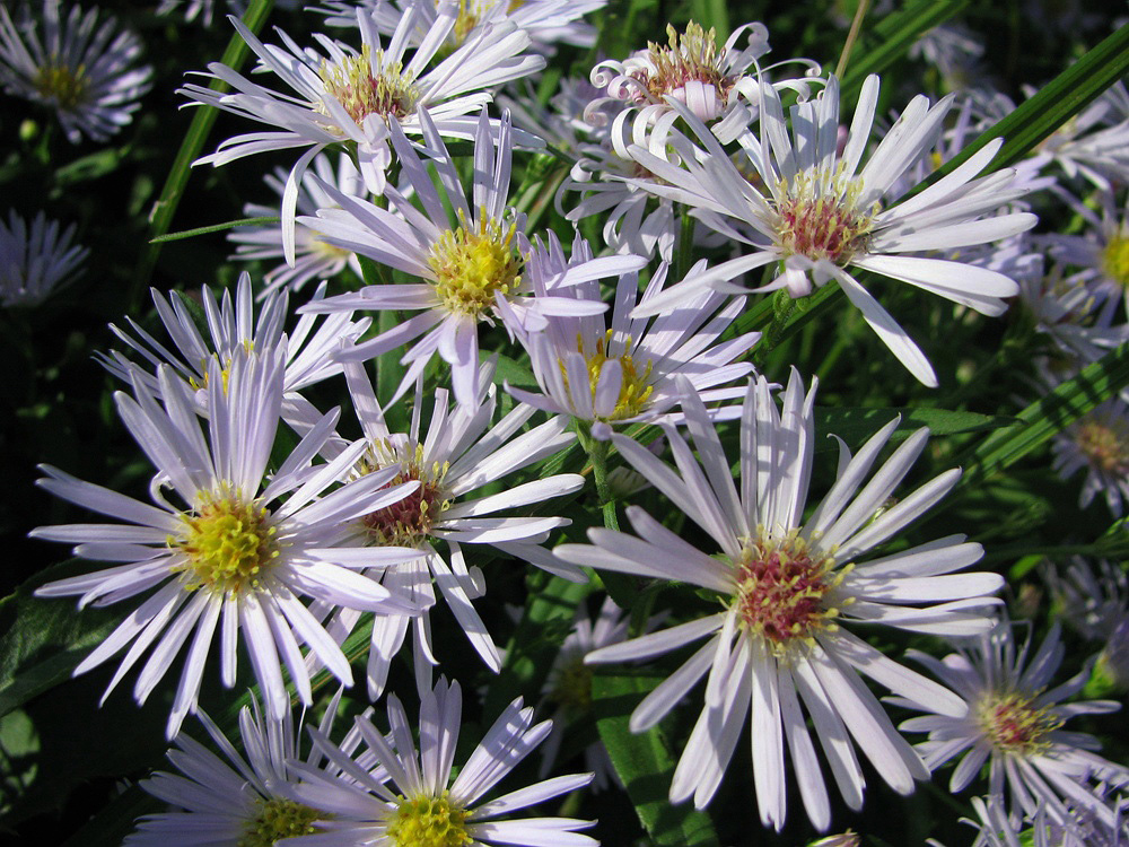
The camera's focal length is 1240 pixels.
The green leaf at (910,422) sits 10.5 centimetres from the camera.
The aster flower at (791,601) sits 9.3 centimetres from the camera.
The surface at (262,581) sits 9.3 centimetres from the camera.
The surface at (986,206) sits 9.7 centimetres from the camera.
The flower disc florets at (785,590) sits 9.4 centimetres from the camera.
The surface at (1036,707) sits 12.6 centimetres from the camera.
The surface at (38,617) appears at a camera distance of 10.5 centimetres.
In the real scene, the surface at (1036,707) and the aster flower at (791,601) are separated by 4.8 centimetres, point to point.
